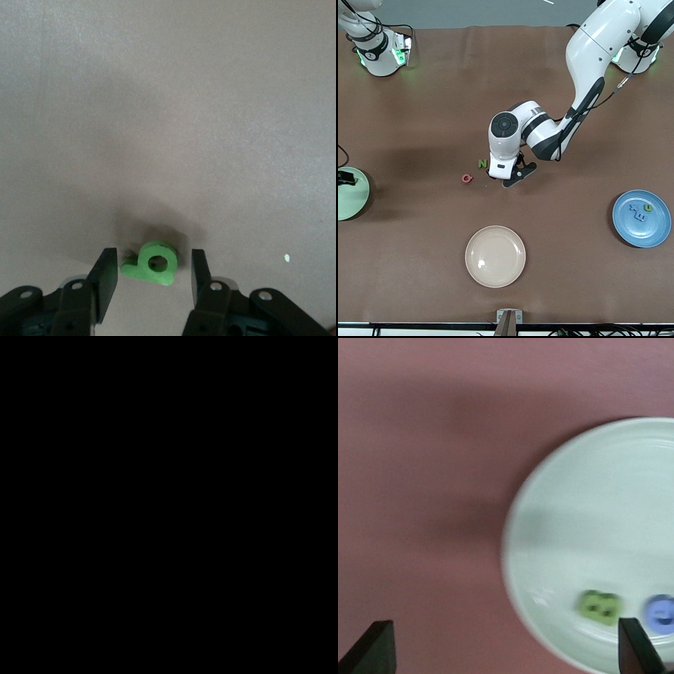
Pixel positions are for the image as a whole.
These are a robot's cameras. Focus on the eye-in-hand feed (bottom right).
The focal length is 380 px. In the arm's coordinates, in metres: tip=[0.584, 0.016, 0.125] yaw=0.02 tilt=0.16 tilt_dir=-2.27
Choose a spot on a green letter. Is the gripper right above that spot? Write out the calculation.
Green letter: at (600, 606)
Where the gripper would land: (532, 531)
Error right in the picture: about 0.051 m
Error up in the picture: about -0.062 m
Picture right, in the arm's axes = (cos(yaw), sin(yaw)) = (cos(0.02), sin(0.02)) = (1.000, 0.020)
Picture up, in the arm's axes = (-sin(yaw), cos(yaw)) = (-0.020, 1.000)
Move = error right * picture right + error up * picture up = 0.051 * (1.000, 0.020) + (-0.062) * (-0.020, 1.000) = (0.052, -0.061) m
Target = tip + move = (0.584, 0.016) + (0.052, -0.061) = (0.636, -0.045) m
Length of the move = sqrt(0.052^2 + (-0.061)^2) = 0.080 m
Lined up (within 0.02 m)? 0.080 >= 0.02, so no
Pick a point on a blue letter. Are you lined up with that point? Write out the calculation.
Blue letter: at (666, 612)
Where the gripper would land: (532, 531)
Error right in the picture: about 0.100 m
Error up in the picture: about -0.064 m
Picture right, in the arm's axes = (cos(yaw), sin(yaw)) = (cos(0.02), sin(0.02)) = (1.000, 0.020)
Picture up, in the arm's axes = (-sin(yaw), cos(yaw)) = (-0.020, 1.000)
Move = error right * picture right + error up * picture up = 0.100 * (1.000, 0.020) + (-0.064) * (-0.020, 1.000) = (0.101, -0.062) m
Target = tip + move = (0.584, 0.016) + (0.101, -0.062) = (0.685, -0.046) m
Length of the move = sqrt(0.101^2 + (-0.062)^2) = 0.119 m
Lined up (within 0.02 m)? 0.119 >= 0.02, so no
